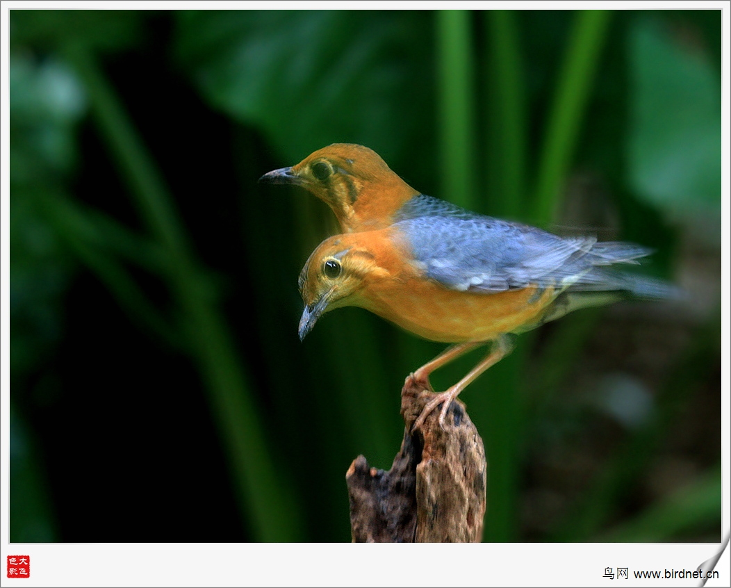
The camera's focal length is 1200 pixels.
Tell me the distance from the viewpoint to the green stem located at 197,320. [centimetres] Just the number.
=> 84.5
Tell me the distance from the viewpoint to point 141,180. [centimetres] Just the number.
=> 83.4
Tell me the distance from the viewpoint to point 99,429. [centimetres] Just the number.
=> 94.4
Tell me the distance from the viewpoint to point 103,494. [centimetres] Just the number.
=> 94.5
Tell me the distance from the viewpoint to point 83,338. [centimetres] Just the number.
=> 95.9
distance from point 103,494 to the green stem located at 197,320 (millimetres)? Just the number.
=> 193
